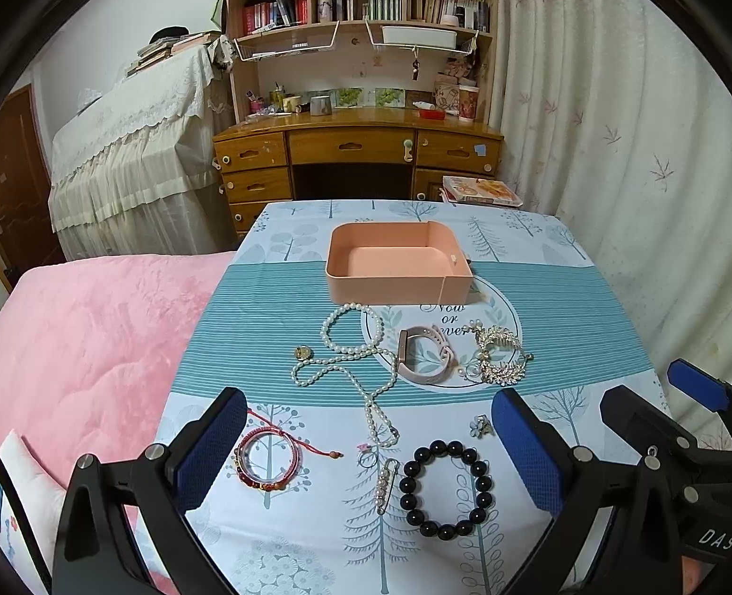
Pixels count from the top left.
**I'm checking: the gold hair comb at x=500, y=359 further than 30 inches from the camera?
A) No B) Yes**
A

**Tell me the distance from the viewpoint to the pearl pin at x=384, y=484.
A) 5.6 inches B) 12.5 inches C) 3.7 inches D) 8.4 inches**
D

**Find which of the small brooch at x=481, y=425 and the table at x=581, y=319 lies farther from the camera.
A) the table B) the small brooch**
A

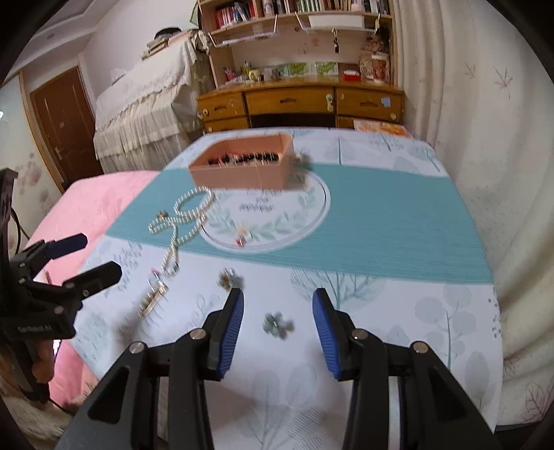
**I'm checking: the flower-shaped brooch at x=277, y=324 further than 5 inches from the camera?
A) No B) Yes**
B

**Tell me the distance from the viewpoint to the spot at pixel x=180, y=104.
A) 28.5 inches B) 42.0 inches C) 19.4 inches**
B

**Find which of the spot at pixel x=393, y=401 and the spot at pixel x=120, y=311 lies farther from the camera.
A) the spot at pixel x=120, y=311 B) the spot at pixel x=393, y=401**
A

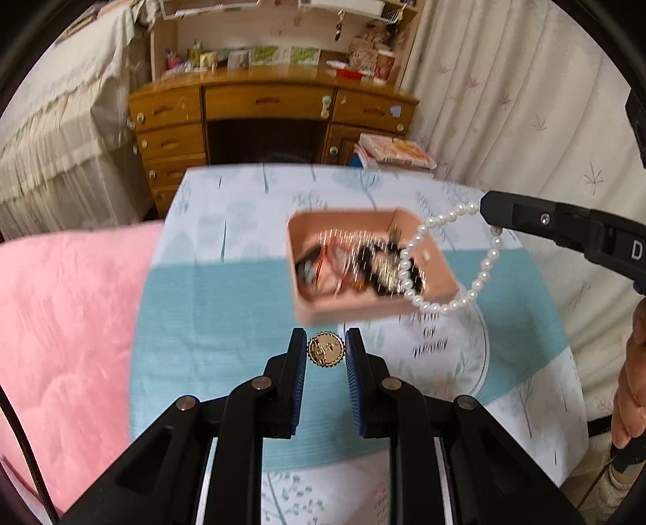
**I'm checking: the small gold button at x=325, y=349 further than 6 inches from the camera?
A) Yes B) No**
B

**Tell me the distance from the viewpoint to the spot at pixel x=222, y=228.
A) 12.1 inches B) 6.7 inches**
A

**Find which of the wooden desk at x=267, y=105 and the pink box at x=363, y=311 lies farther from the camera.
A) the wooden desk B) the pink box**
A

